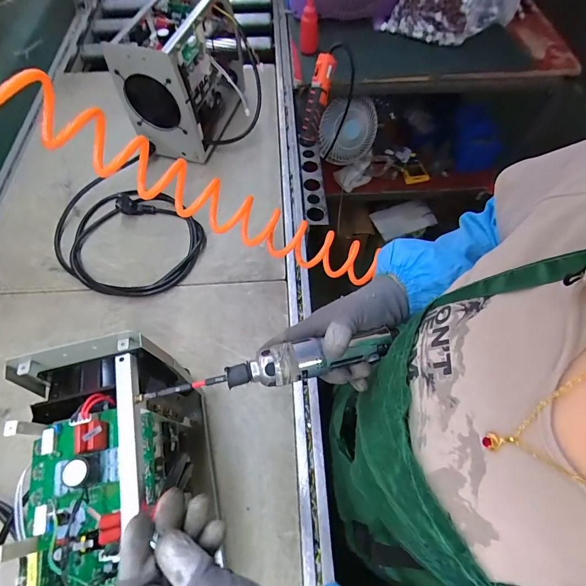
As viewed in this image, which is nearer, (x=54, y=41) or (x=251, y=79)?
(x=251, y=79)

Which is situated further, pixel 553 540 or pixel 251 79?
pixel 251 79

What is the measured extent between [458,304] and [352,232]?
3.829ft

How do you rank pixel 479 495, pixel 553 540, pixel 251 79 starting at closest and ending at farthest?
pixel 553 540 → pixel 479 495 → pixel 251 79

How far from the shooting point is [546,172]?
0.288m

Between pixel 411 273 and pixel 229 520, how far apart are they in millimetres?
409

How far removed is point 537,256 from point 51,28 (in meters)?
1.559

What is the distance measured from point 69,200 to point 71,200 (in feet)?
0.105

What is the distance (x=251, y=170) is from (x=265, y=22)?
0.777 meters

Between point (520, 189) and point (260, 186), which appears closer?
point (520, 189)

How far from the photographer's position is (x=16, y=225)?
720 millimetres

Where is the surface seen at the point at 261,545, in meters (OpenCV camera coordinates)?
(-0.043, 0.340, 0.466)

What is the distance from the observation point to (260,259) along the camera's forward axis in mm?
676

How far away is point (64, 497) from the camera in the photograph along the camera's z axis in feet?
1.070

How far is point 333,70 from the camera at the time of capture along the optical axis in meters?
0.806

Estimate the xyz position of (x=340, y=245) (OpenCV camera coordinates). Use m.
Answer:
(0.192, -0.190, 1.393)

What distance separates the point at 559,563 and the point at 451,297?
0.173 metres

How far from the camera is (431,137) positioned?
1.329 metres

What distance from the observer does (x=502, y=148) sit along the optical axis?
1252 millimetres

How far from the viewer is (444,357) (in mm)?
259

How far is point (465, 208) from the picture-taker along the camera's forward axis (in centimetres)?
134.6

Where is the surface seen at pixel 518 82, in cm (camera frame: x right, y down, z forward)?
(60.9, -56.8, 93.3)

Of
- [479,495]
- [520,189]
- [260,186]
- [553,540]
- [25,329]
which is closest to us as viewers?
[553,540]
